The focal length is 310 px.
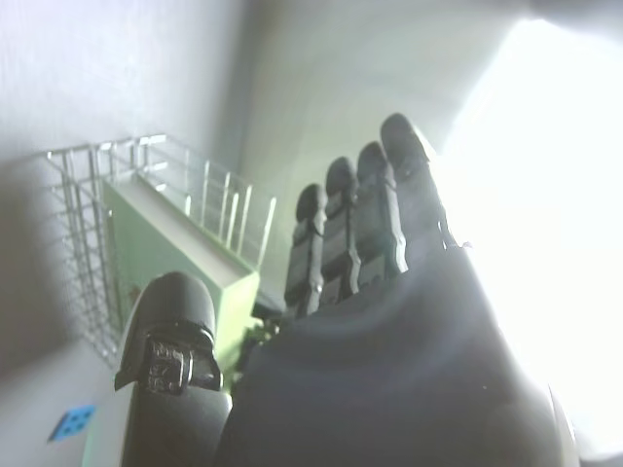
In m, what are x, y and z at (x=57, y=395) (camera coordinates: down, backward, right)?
(0.206, -0.414, -0.364)

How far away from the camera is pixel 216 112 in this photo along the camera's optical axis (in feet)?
1.239

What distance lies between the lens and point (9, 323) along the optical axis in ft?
0.992

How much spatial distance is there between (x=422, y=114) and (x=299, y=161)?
0.583ft

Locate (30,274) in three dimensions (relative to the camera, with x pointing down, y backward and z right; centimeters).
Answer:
(3.1, -29.4, -28.4)

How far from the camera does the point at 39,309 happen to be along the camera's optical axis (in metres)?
0.322

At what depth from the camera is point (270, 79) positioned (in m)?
0.415

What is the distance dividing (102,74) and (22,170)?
9.9 centimetres

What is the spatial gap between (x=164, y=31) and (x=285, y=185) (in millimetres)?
240

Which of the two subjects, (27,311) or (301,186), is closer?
(27,311)

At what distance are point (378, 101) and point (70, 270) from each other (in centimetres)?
40.1

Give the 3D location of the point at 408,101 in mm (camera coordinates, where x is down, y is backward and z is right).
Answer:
(-176, -394, 98)

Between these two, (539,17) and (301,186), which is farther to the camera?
(301,186)

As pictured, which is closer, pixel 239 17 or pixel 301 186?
pixel 239 17

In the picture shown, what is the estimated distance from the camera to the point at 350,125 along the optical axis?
422 millimetres

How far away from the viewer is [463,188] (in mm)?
424

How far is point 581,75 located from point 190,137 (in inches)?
17.29

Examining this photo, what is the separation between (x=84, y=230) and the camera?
12.27 inches

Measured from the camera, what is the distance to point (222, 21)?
12.72 inches

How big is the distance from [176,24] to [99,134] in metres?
0.121

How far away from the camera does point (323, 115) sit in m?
0.424
